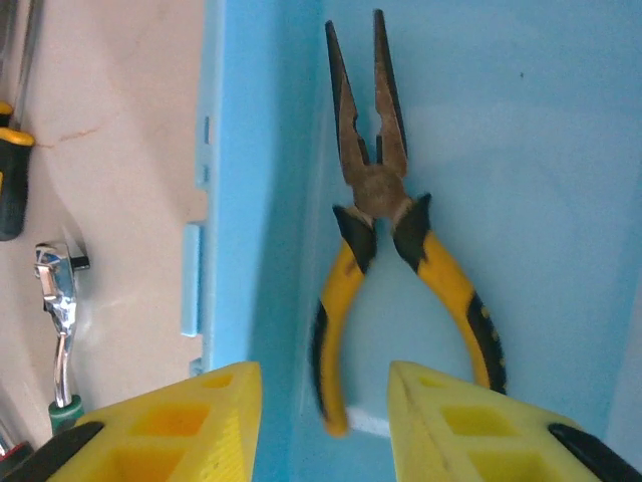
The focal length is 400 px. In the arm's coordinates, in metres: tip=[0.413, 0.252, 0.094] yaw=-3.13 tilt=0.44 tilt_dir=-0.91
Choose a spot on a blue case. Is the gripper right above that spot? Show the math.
Blue case: at (520, 92)
Going straight down, the gripper lands at: (373, 302)
Error right in the image: about 0.051 m
Error up in the image: about 0.080 m
Image right, in the arm's axes = (cos(yaw), sin(yaw)) = (cos(-3.13), sin(-3.13)) = (-1.000, -0.012)
Image up, in the arm's axes = (-sin(yaw), cos(yaw)) = (0.012, -1.000)
Move = error right * image right + error up * image up = 0.051 * (-1.000, -0.012) + 0.080 * (0.012, -1.000) = (-0.050, -0.081) m
Goal = tip + move = (0.413, 0.252) + (-0.050, -0.081) = (0.363, 0.171) m
Distance to move = sqrt((-0.050)^2 + (-0.081)^2) = 0.095 m
Lined up (within 0.02 m)? 0.095 >= 0.02, so no
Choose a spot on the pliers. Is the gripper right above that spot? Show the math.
Pliers: at (379, 195)
Going straight down, the gripper lands at: (373, 302)
Error right in the image: about 0.004 m
Error up in the image: about 0.044 m
Image right, in the arm's axes = (cos(yaw), sin(yaw)) = (cos(-3.13), sin(-3.13)) = (-1.000, -0.012)
Image up, in the arm's axes = (-sin(yaw), cos(yaw)) = (0.012, -1.000)
Move = error right * image right + error up * image up = 0.004 * (-1.000, -0.012) + 0.044 * (0.012, -1.000) = (-0.003, -0.044) m
Goal = tip + move = (0.413, 0.252) + (-0.003, -0.044) = (0.410, 0.208) m
Distance to move = sqrt((-0.003)^2 + (-0.044)^2) = 0.044 m
Lined up (within 0.02 m)? 0.044 >= 0.02, so no
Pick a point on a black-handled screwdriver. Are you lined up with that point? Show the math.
Black-handled screwdriver: at (16, 143)
Going straight down, the gripper lands at: (373, 302)
Error right in the image: about -0.187 m
Error up in the image: about 0.071 m
Image right, in the arm's axes = (cos(yaw), sin(yaw)) = (cos(-3.13), sin(-3.13)) = (-1.000, -0.012)
Image up, in the arm's axes = (-sin(yaw), cos(yaw)) = (0.012, -1.000)
Move = error right * image right + error up * image up = -0.187 * (-1.000, -0.012) + 0.071 * (0.012, -1.000) = (0.188, -0.069) m
Goal = tip + move = (0.413, 0.252) + (0.188, -0.069) = (0.601, 0.183) m
Distance to move = sqrt(0.188^2 + (-0.069)^2) = 0.200 m
Lined up (within 0.02 m)? 0.200 >= 0.02, so no
